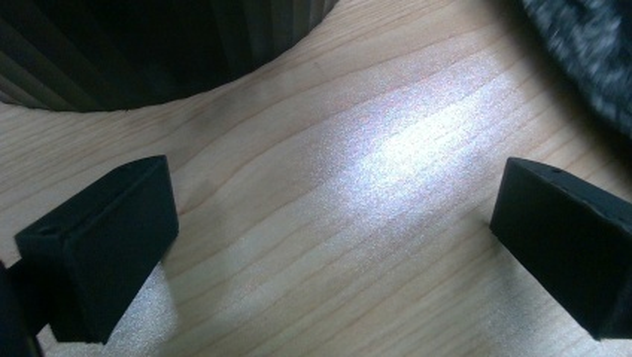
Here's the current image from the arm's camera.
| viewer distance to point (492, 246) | 10 cm |
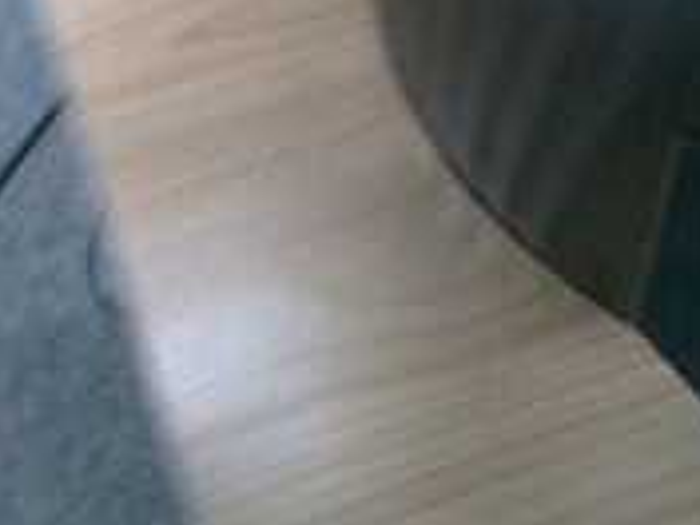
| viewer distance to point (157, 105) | 18 cm |
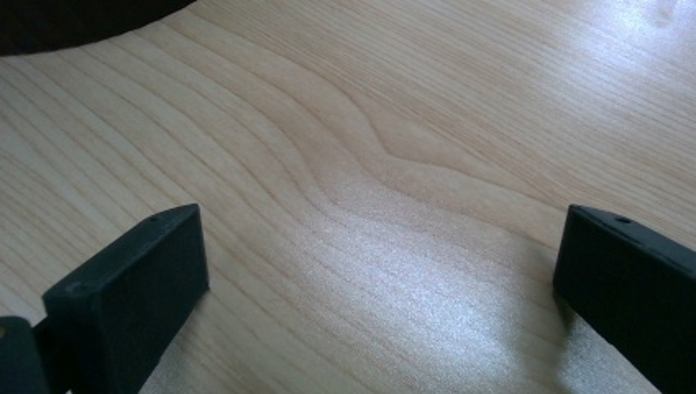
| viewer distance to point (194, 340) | 10 cm |
